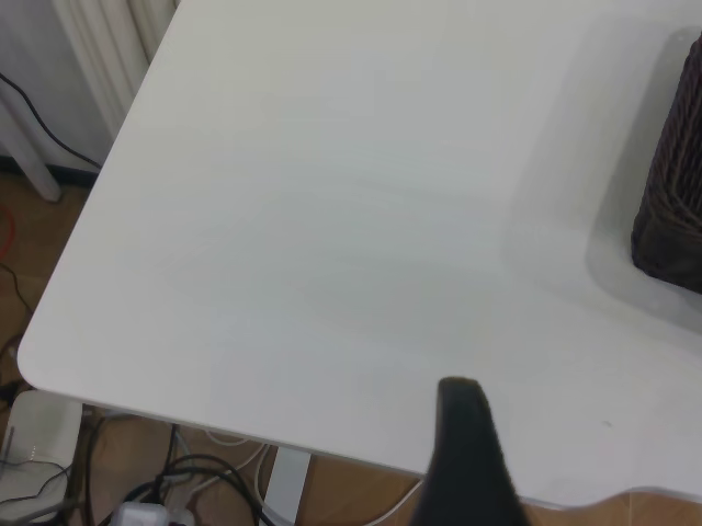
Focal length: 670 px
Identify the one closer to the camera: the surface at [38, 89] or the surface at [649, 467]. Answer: the surface at [649, 467]
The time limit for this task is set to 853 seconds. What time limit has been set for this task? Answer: 853 seconds
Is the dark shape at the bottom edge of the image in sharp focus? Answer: No, it appears blurred.
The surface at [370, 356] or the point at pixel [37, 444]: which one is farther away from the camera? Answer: the point at pixel [37, 444]
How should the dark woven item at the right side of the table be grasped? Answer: Gently, by its rim.
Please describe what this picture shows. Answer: A mostly bare white tabletop is seen from above, with a dark woven item at its right edge, a blurred dark shape at the bottom, and cables on the brown floor below.
